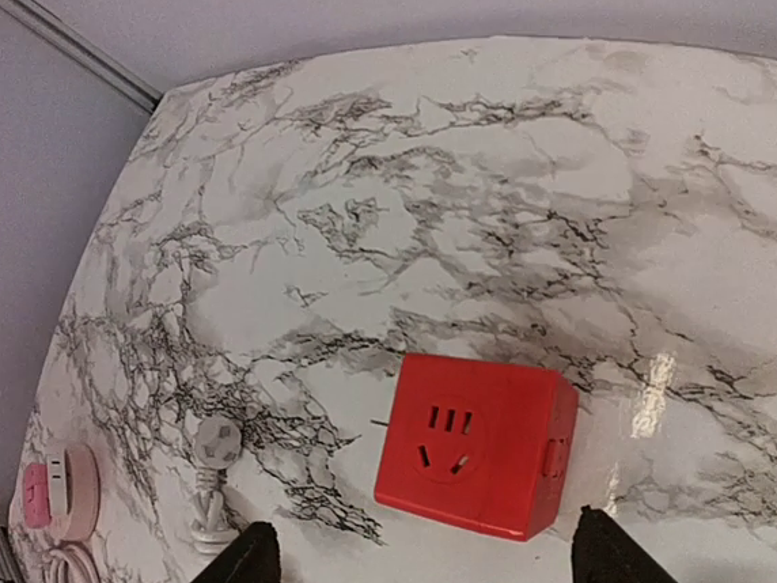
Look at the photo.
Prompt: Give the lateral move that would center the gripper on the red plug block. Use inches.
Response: Right by 0.8 in

